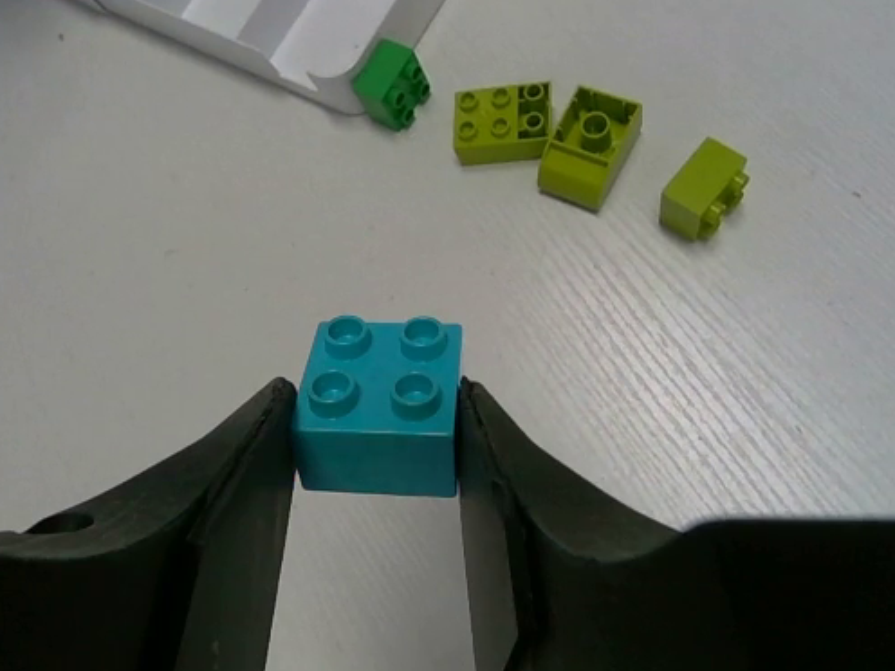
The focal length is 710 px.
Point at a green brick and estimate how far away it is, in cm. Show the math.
Position in the image: (706, 190)
Opposite edges: (673, 231), (736, 152)
Size in the image = √((736 - 673)² + (231 - 152)²) = 101 px
True size ≈ 4.1 cm
Depth = focal length × true size / size in the image = 710 × 4.1 / 101 = 28.8 cm
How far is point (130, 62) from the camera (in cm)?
45.2
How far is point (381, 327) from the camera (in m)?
0.154
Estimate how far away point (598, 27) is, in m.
0.359
